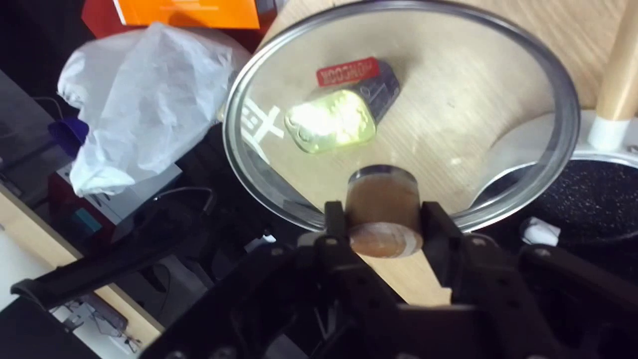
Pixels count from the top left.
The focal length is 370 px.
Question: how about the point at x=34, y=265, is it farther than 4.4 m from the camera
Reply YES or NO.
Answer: NO

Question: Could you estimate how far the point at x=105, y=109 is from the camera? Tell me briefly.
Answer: It's 0.6 m away.

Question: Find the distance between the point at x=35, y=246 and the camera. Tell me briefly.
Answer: I'd estimate 1.7 m.

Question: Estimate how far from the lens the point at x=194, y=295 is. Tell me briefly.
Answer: The point at x=194, y=295 sits about 2.4 m away.

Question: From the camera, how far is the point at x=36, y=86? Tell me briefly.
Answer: Approximately 2.1 m.

